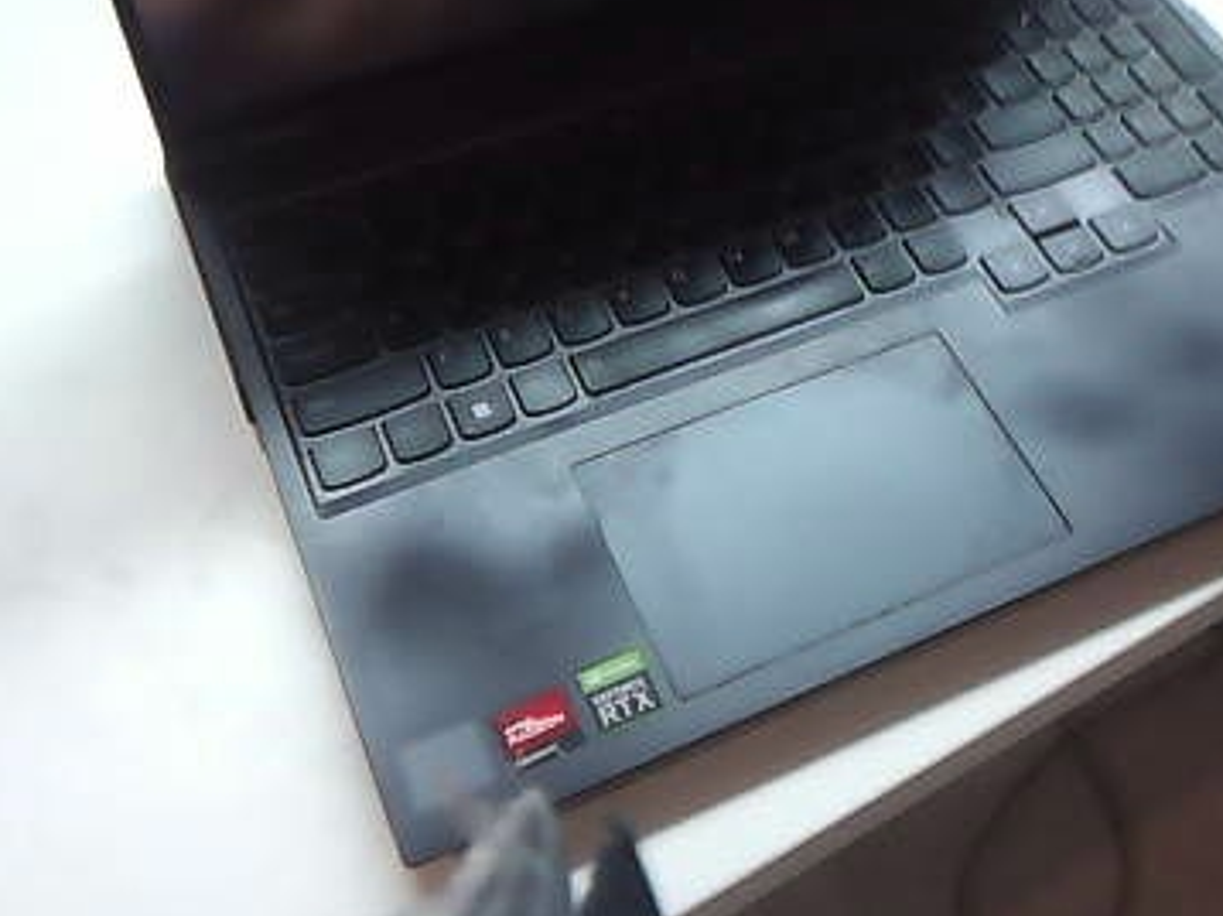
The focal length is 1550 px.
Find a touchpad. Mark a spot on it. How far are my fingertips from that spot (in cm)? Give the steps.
Where the fingertips would meet: at (567, 872), depth ≈ 9.5 cm
Touchpad: at (814, 504), depth ≈ 43.4 cm
Forward = object depth − fingertip depth = 43.4 − 9.5 = 33.9 cm
Right of the fingertips ≈ 3.6 cm
Down from the fingertips ≈ 3.3 cm
Distance = √(forward² + right² + down²) = √(33.9² + 3.6² + 3.3²) = 34.2 cm
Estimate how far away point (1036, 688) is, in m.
0.421
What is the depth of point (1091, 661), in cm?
42.7
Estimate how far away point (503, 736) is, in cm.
38.9
